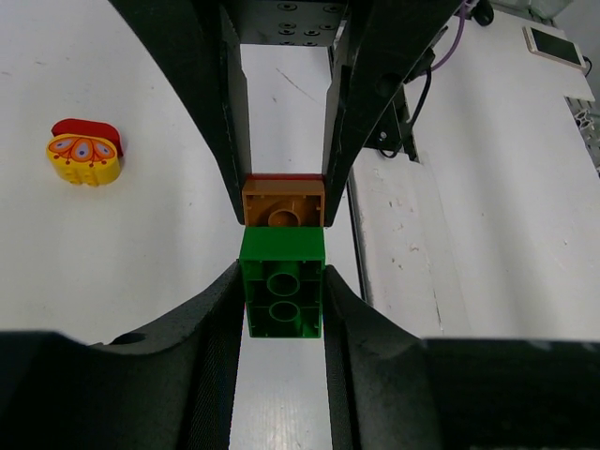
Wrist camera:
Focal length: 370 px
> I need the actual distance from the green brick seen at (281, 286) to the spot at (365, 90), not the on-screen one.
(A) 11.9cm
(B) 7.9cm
B
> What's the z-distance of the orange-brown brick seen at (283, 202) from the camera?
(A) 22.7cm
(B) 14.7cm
B
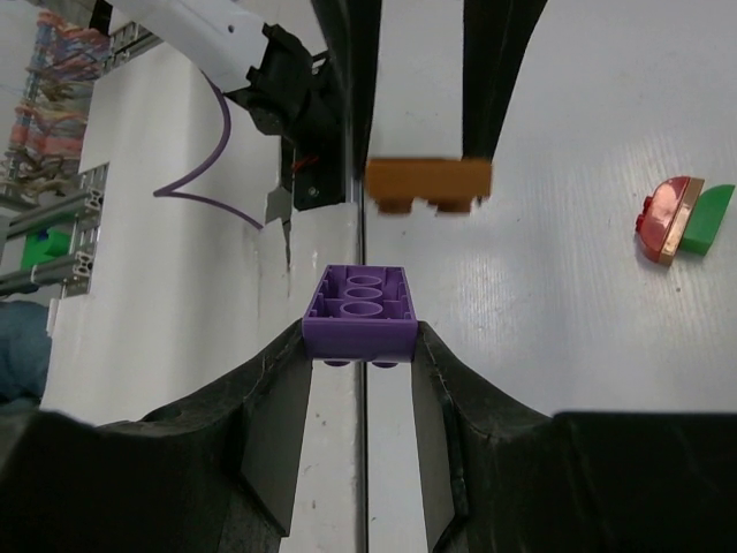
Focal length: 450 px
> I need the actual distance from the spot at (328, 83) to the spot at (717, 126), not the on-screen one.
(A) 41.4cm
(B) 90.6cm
A
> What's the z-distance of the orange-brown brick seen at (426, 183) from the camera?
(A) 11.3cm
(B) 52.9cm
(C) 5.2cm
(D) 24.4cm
A
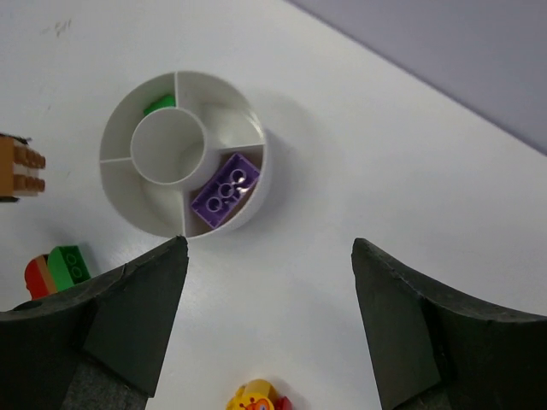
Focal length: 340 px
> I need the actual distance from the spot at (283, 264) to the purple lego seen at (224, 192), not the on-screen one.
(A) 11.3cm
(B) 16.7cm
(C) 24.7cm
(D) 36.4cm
A
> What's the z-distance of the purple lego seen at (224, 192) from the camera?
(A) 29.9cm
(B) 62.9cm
A
